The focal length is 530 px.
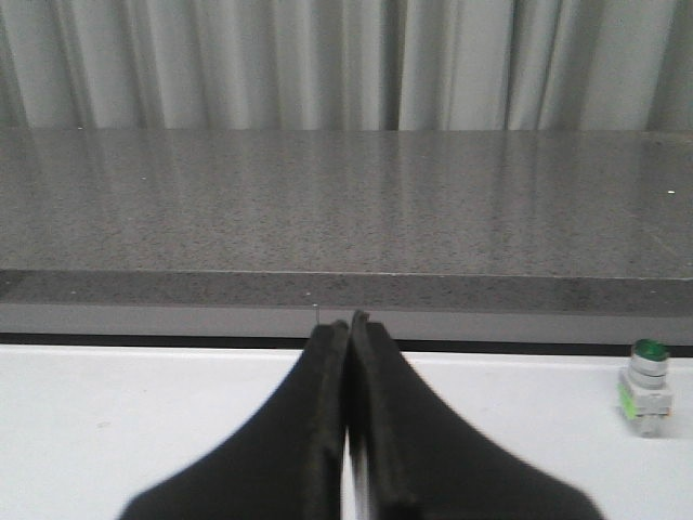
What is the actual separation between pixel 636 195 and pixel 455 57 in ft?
1.640

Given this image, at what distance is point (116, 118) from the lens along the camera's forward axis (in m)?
1.154

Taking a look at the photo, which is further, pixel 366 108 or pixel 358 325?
pixel 366 108

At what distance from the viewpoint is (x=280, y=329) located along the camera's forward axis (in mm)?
572

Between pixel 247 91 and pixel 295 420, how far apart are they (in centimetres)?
112.0

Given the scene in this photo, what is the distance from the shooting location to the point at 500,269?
0.537m

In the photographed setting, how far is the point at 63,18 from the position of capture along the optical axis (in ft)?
3.546

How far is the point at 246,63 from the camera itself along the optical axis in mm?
1109

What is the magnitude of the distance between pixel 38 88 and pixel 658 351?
3.932 ft

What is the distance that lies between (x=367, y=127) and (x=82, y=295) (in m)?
0.740

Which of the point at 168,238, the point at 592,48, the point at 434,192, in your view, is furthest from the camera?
the point at 592,48

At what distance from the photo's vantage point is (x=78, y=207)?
0.715 metres

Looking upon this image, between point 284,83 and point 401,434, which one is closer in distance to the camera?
point 401,434

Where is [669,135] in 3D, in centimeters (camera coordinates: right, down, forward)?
(62.4, -19.3, 103.7)

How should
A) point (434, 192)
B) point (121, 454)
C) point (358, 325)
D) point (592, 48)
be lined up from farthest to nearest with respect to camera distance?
point (592, 48) → point (434, 192) → point (121, 454) → point (358, 325)

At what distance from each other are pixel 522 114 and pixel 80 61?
3.017ft

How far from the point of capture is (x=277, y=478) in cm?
6.3

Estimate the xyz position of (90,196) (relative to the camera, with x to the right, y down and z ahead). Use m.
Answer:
(-0.363, -0.056, 0.756)

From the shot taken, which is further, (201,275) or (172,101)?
(172,101)

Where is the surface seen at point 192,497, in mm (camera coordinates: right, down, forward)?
(-17, 29, 59)

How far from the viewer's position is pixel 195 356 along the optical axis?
56.9 cm

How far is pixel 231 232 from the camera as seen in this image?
0.633m

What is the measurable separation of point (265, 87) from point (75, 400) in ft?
2.636
